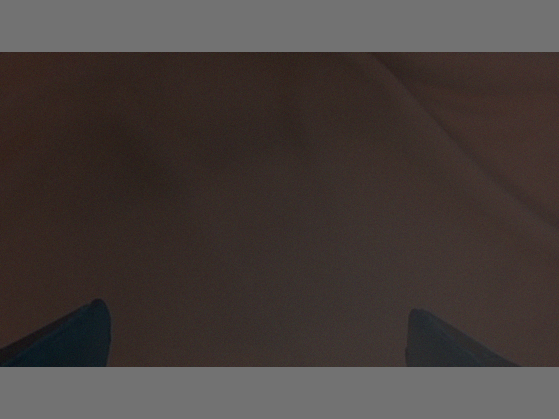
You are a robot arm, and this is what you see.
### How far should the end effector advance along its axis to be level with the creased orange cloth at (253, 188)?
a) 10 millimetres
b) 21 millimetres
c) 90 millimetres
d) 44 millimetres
c)

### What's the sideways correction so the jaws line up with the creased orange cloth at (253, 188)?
left 6 millimetres

